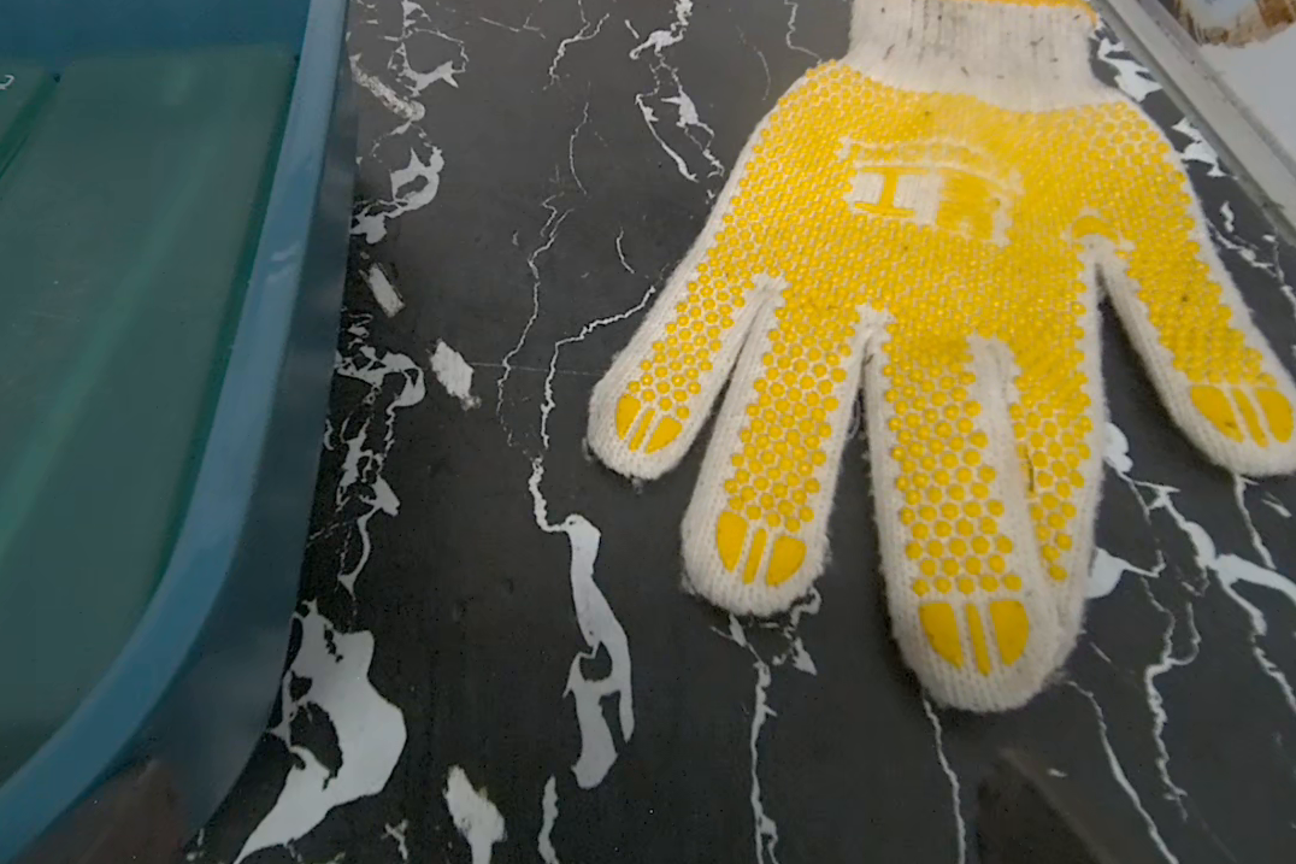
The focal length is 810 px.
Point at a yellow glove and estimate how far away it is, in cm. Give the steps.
Pixel: (947, 304)
Edge pixels: (752, 135), (1092, 537)
Size in pixels = √((1092 − 752)² + (537 − 135)²) = 527 px
Real size ≈ 13.4 cm
Distance = focal length × real size ÷ size in pixels = 810 × 13.4 ÷ 527 = 20.6 cm
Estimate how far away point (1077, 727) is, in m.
0.155
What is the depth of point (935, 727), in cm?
15.6
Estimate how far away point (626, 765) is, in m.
0.153
